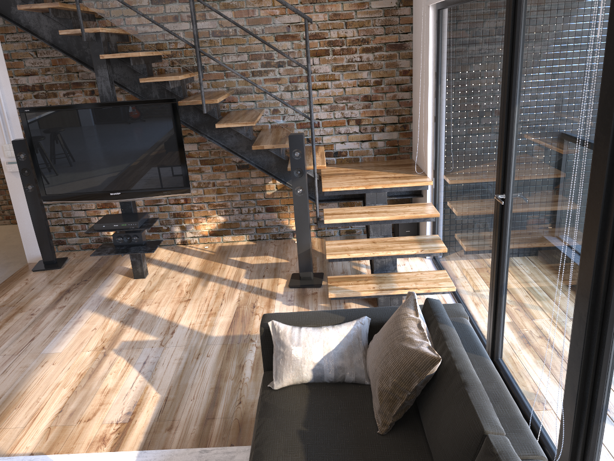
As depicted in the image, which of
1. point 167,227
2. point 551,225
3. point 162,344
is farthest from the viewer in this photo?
point 167,227

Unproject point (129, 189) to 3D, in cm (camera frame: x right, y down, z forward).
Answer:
(-141, -39, 423)

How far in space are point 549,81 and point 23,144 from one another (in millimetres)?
4271

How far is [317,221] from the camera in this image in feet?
13.7

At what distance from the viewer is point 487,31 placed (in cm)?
291

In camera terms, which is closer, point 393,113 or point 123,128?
point 123,128

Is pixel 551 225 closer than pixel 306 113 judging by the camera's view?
Yes

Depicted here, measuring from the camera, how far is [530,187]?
2474 mm

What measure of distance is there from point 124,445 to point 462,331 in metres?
1.75

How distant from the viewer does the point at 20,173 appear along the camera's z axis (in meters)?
4.74

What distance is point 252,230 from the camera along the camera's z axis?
533 cm

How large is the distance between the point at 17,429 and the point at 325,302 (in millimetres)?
2108

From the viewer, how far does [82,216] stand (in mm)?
5301

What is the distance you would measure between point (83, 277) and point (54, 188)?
3.01ft

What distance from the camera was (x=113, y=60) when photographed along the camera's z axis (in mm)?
4349

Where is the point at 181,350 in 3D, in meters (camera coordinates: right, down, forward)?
(-0.82, 0.73, 3.47)

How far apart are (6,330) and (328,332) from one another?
2749 mm

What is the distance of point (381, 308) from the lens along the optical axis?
103 inches

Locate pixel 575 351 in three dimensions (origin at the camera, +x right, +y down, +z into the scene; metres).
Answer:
(1.01, 0.42, 2.00)

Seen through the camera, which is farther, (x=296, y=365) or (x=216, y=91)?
(x=216, y=91)

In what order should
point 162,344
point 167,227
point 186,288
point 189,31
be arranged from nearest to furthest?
point 162,344 < point 189,31 < point 186,288 < point 167,227

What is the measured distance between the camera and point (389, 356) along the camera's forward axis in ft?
7.00

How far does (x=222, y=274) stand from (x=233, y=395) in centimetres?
175
